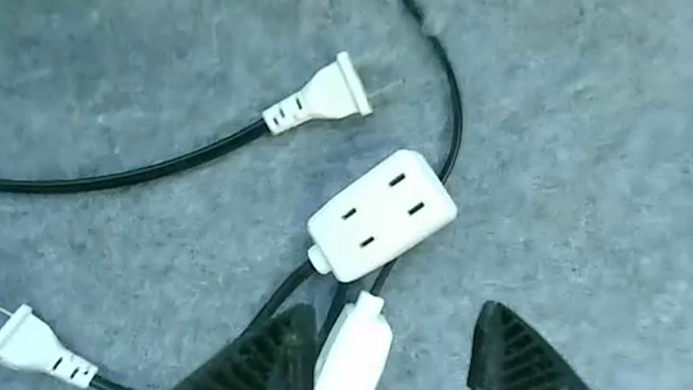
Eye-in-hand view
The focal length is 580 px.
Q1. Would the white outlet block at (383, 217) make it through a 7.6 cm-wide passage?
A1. yes

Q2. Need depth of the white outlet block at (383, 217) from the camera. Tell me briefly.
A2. Roughly 20.2 cm.

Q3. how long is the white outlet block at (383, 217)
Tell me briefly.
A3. Best guess, 5.1 cm.

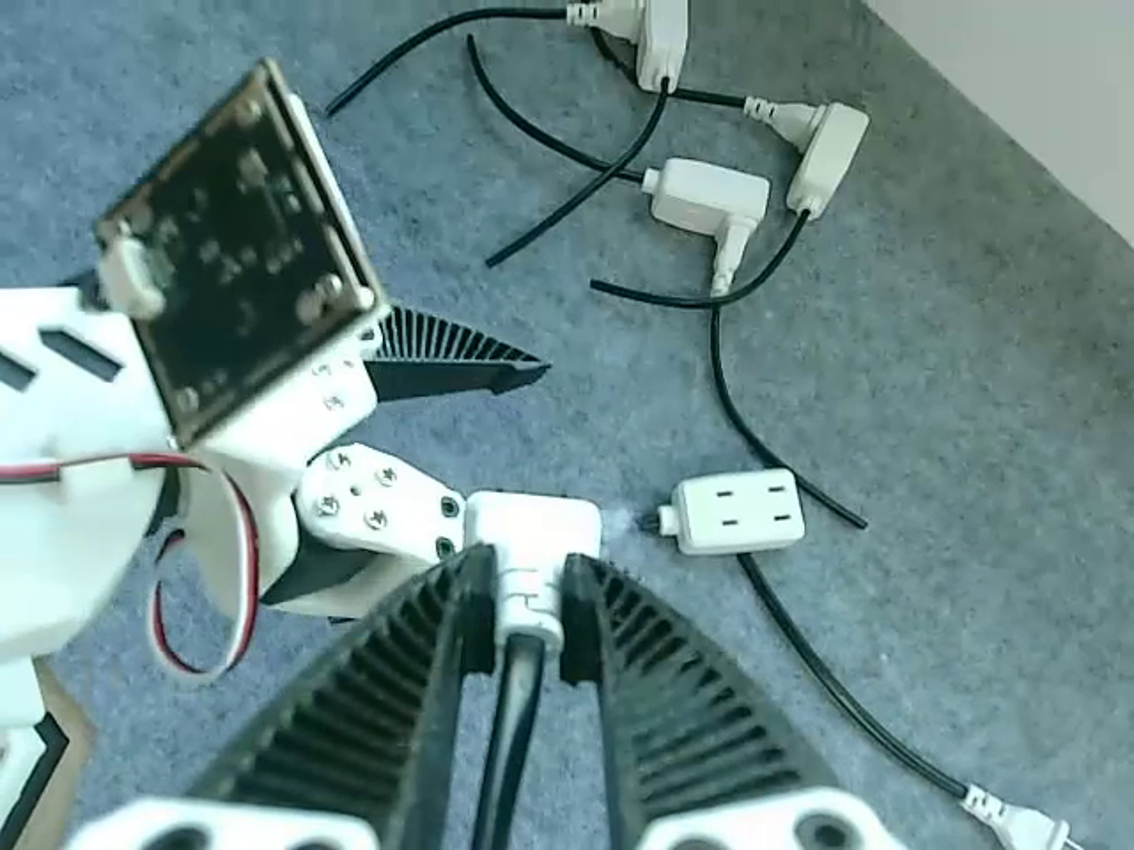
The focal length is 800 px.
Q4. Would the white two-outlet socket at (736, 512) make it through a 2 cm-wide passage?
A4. no

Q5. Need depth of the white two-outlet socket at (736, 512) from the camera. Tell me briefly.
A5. Roughly 31.4 cm.

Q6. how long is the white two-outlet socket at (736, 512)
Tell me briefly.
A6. Best guess, 5.7 cm.

